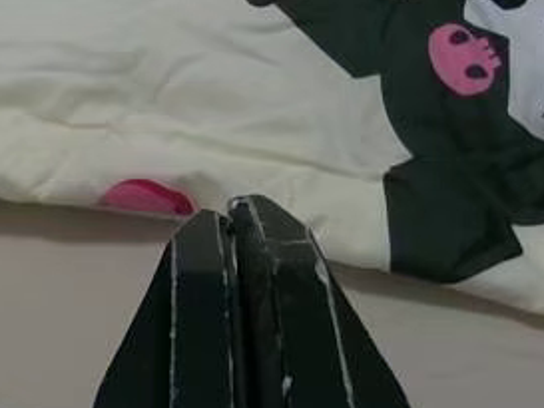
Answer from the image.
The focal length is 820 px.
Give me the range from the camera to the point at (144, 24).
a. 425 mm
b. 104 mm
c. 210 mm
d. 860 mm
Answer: a.
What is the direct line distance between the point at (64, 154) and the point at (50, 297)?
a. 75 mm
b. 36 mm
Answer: a.
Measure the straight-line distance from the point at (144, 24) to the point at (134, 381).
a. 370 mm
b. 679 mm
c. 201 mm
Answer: a.
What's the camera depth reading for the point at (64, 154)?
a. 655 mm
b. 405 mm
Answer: b.
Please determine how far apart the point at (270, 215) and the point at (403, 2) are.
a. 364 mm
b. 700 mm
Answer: a.
